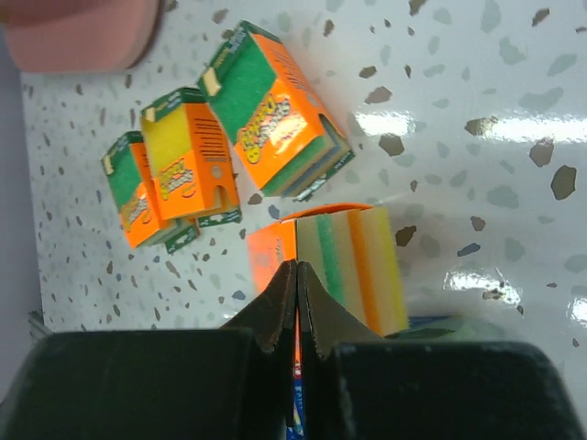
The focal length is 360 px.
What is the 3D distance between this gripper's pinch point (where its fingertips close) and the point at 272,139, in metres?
0.151

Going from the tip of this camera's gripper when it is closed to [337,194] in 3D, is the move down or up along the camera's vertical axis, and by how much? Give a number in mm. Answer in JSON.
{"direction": "up", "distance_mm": 44}

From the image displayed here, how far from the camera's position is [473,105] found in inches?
9.33

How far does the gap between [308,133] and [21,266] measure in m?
0.751

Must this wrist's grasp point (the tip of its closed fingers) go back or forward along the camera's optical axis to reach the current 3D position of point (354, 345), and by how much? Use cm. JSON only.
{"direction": "back", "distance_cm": 11.6}

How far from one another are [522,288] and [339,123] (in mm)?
179

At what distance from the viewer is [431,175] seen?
259mm

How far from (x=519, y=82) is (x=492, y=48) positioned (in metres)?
0.028

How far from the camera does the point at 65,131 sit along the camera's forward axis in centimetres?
56.2

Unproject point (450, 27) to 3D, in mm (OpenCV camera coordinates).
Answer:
(100, -132, 238)

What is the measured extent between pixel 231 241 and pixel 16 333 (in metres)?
0.667

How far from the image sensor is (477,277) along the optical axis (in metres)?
0.251

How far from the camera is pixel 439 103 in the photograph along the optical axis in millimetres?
249

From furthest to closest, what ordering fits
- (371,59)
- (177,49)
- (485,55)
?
1. (177,49)
2. (371,59)
3. (485,55)

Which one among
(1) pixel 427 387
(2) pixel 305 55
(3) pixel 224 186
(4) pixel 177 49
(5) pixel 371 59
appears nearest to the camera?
(1) pixel 427 387

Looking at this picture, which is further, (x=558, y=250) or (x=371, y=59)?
(x=371, y=59)

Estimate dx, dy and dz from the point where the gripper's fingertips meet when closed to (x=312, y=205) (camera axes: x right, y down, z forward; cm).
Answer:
(1.2, -3.5, 17.1)

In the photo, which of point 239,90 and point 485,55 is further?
point 239,90

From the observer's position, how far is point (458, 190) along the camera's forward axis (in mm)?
250

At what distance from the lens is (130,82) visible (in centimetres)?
44.6

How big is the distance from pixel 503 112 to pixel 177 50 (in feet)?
1.089

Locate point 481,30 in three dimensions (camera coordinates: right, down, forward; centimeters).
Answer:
(11.6, -12.5, 22.8)

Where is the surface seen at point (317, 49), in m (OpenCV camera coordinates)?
(0.014, -0.145, 0.295)

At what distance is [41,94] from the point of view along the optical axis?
59.3cm

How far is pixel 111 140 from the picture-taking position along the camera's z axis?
0.491 metres

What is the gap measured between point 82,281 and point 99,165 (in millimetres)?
218

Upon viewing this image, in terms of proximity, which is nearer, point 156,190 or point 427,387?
point 427,387
